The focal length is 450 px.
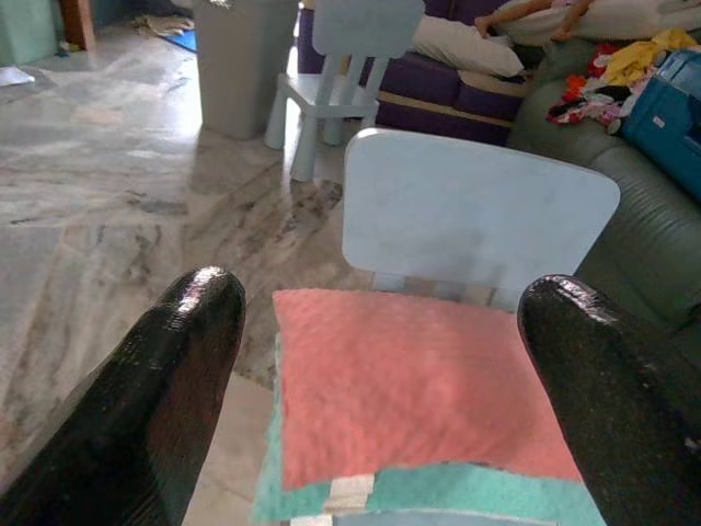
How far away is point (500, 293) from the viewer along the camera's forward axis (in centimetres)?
68.0

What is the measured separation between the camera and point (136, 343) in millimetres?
69

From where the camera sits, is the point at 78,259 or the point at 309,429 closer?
the point at 309,429

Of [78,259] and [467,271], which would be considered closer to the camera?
[467,271]

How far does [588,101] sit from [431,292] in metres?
1.304

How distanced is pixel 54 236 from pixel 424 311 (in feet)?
3.621

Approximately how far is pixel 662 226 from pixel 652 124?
37.2 centimetres

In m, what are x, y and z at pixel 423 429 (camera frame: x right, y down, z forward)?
(0.075, 0.182, 0.492)

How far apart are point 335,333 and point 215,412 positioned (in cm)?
46.6

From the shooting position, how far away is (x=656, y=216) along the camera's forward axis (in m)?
1.155

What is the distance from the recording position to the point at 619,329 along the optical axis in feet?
0.247

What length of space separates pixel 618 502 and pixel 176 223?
141.0 cm

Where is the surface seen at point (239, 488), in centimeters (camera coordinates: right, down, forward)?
(-21.7, 42.1, 83.5)

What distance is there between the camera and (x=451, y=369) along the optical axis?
0.522 meters

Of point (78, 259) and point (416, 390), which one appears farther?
point (78, 259)

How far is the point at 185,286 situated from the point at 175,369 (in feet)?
0.085

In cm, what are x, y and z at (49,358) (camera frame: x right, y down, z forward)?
(-64.9, 20.2, 94.5)

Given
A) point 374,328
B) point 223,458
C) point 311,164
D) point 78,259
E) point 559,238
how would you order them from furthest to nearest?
1. point 311,164
2. point 78,259
3. point 223,458
4. point 559,238
5. point 374,328

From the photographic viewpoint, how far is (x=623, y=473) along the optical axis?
6.9 centimetres

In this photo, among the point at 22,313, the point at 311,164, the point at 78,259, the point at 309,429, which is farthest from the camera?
the point at 311,164

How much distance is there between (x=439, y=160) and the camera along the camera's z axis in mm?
566

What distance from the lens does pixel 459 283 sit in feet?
2.166

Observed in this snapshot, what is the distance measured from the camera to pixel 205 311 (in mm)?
83
